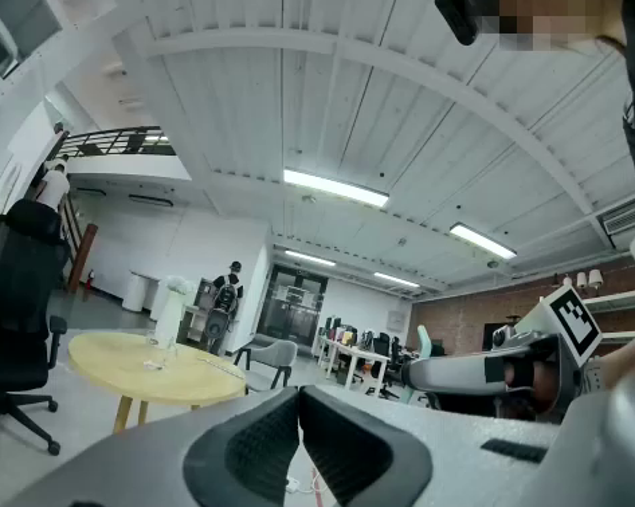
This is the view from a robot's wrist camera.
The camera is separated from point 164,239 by 12.0ft.
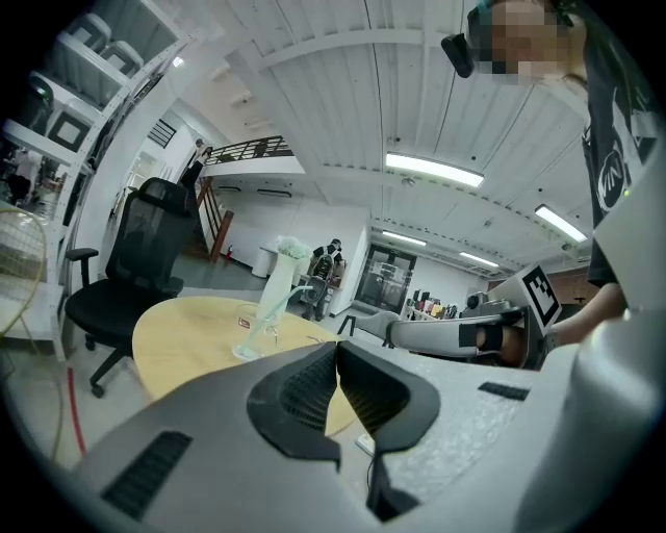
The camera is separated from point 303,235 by 13.1ft.
